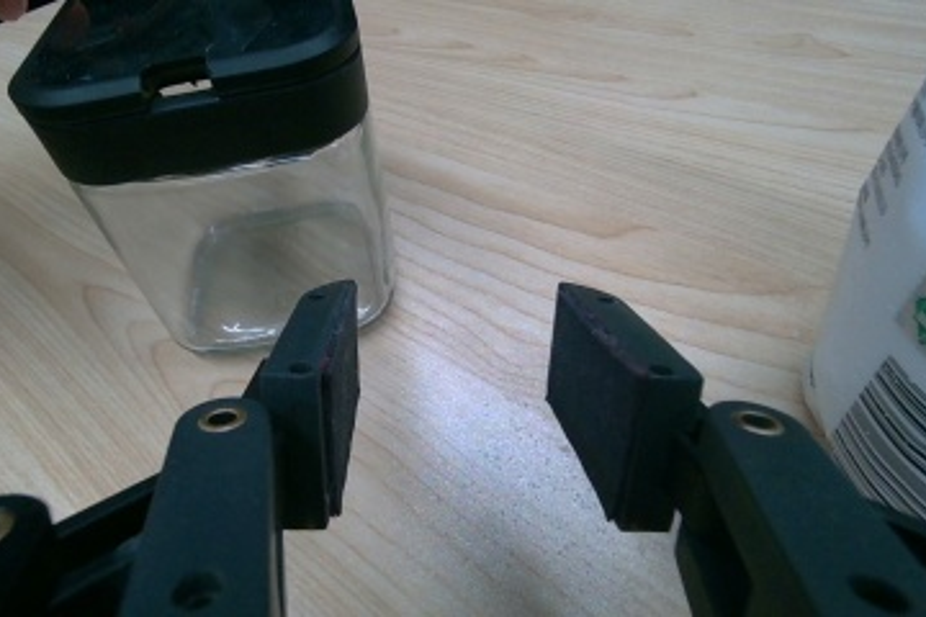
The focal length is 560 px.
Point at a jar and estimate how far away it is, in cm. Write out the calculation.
Location: (214, 165)
Edges: (74, 187), (372, 142)
Apparent size = √((372 − 74)² + (187 − 142)²) = 301 px
Real size ≈ 6.7 cm
Depth = focal length × real size / apparent size = 560 × 6.7 / 301 = 12.5 cm
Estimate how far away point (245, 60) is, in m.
0.107
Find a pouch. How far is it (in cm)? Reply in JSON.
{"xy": [909, 296], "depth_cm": 9.1}
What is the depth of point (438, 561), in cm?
12.5
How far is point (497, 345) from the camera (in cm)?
16.3
